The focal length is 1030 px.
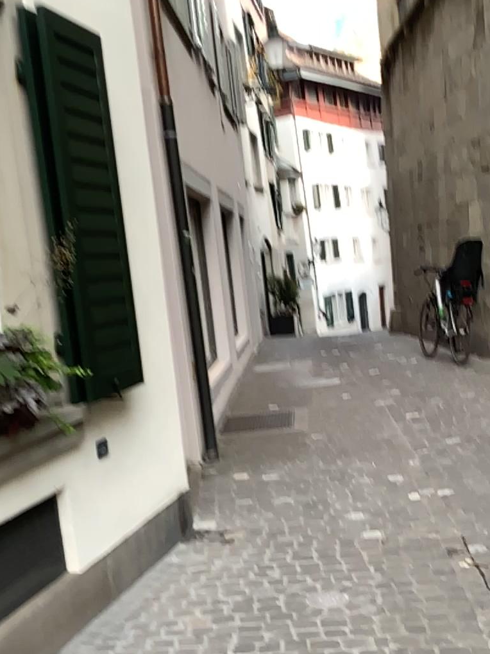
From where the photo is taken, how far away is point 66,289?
4.14m

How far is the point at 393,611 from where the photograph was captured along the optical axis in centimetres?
399

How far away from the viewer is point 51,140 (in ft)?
13.7

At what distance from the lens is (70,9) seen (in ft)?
15.0

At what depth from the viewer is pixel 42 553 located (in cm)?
392

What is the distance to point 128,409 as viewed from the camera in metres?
4.81

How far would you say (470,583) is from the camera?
4243 millimetres
